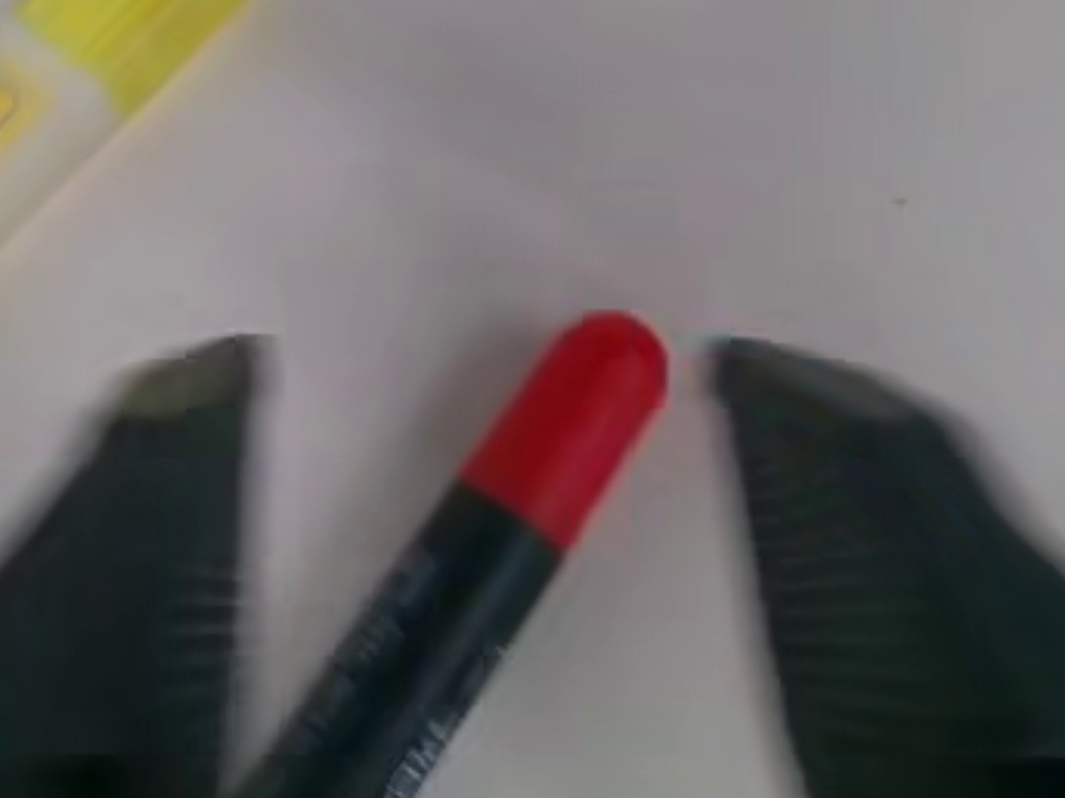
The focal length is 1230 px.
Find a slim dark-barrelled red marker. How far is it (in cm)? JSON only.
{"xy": [465, 576], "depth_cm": 14.6}
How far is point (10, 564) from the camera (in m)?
0.075
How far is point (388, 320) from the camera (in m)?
0.174
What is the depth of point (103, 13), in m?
0.191
